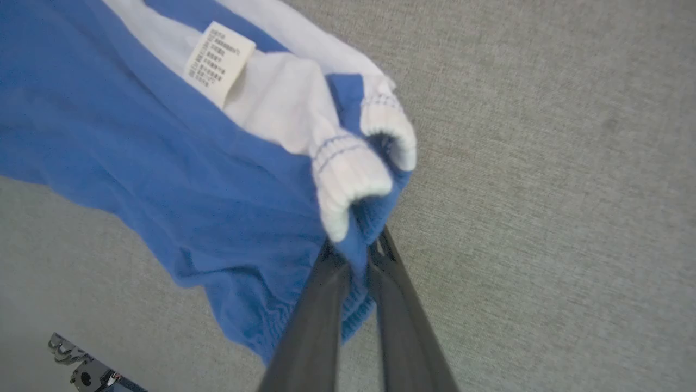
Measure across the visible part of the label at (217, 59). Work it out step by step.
Actual size ≈ 2.7 cm
Endpoints: (200, 92), (233, 31)
Size in pixels = √((233 − 200)² + (92 − 31)²) = 69 px
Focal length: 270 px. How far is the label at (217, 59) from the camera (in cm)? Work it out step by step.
Distance = focal length × actual size / size in pixels = 270 × 2.7 / 69 = 10.6 cm
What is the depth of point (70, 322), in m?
0.17
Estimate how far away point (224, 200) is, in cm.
11.1
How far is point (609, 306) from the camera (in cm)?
11.0
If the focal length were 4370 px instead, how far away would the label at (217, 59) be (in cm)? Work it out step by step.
Distance = focal length × actual size / size in pixels = 4370 × 2.7 / 69 = 171.0 cm
